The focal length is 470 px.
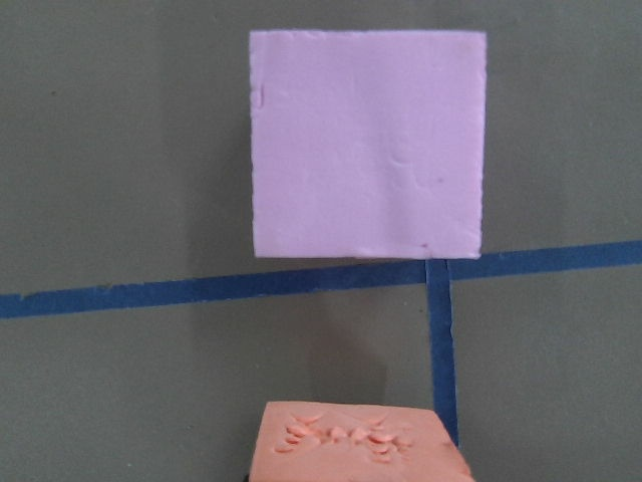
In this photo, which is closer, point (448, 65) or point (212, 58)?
point (448, 65)

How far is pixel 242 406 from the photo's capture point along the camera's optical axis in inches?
7.45

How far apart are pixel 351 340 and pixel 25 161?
0.471 ft

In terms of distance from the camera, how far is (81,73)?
17.3 cm

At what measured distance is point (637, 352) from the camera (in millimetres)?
193

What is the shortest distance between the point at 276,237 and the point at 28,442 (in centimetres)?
14.8

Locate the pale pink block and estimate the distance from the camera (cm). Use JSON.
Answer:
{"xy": [366, 144], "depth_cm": 12.3}

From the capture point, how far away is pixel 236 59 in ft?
0.573

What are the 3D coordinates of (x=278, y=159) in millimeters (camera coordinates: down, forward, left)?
(-22, 123, 11)

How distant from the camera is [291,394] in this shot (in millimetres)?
190

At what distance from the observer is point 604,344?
19.2 centimetres

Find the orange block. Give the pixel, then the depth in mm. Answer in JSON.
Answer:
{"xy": [352, 447], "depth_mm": 138}

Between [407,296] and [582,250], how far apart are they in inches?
2.88

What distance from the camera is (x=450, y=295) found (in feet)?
0.616

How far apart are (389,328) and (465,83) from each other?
10.2cm

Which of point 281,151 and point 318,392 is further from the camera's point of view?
point 318,392

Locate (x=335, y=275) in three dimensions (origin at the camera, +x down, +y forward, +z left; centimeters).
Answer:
(1.3, 18.5, -0.6)

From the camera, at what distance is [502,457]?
0.643ft

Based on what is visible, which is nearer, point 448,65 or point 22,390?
point 448,65
